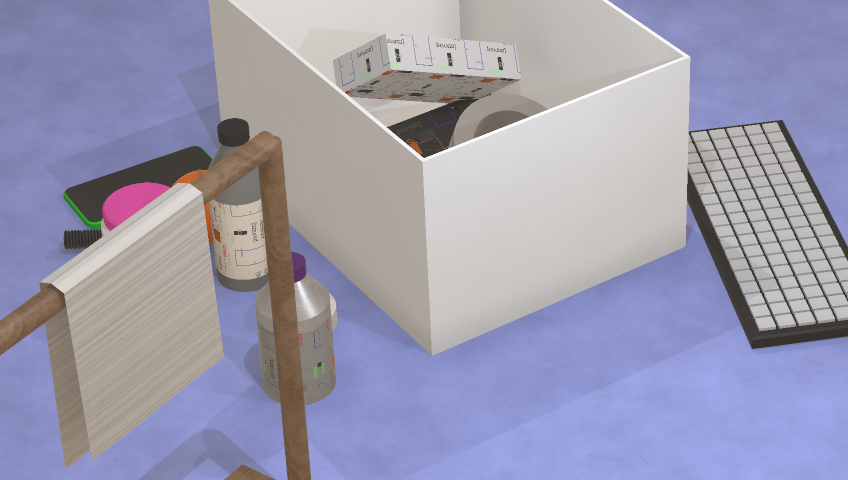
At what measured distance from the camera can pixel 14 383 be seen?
2371mm

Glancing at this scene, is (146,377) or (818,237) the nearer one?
(146,377)

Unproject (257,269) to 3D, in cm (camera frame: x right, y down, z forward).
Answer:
(-16.2, 2.9, 246.1)

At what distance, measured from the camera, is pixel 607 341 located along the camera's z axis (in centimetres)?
238.7

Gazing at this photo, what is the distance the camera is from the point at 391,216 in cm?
234.8

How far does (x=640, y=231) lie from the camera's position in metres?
2.46

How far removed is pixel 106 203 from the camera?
95.70 inches

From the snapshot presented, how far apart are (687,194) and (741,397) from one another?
0.32 m

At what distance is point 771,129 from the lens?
264.0 cm

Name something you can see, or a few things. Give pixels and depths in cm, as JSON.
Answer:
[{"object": "box", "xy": [426, 69], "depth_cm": 251.1}, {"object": "bottle", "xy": [238, 219], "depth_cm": 242.3}]

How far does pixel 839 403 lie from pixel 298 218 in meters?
0.58

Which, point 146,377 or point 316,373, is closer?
point 146,377

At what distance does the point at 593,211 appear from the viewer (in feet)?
7.90

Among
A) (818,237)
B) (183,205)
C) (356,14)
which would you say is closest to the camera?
(183,205)

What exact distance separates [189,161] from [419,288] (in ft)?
1.33

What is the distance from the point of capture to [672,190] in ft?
8.05

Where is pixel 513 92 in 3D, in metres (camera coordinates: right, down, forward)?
(0.095, -0.157, 2.691)

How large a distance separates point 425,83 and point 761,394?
490 millimetres
